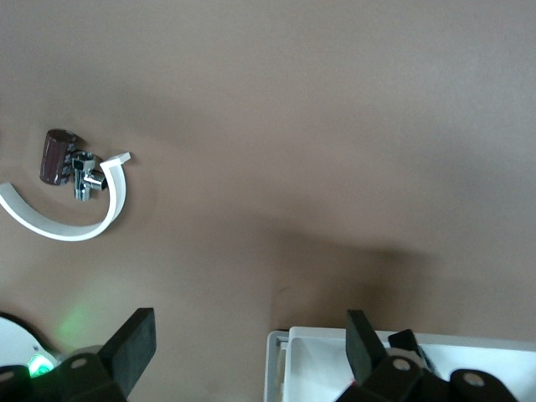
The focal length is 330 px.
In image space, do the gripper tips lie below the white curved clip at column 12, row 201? yes
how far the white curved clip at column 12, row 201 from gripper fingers 40.2 centimetres
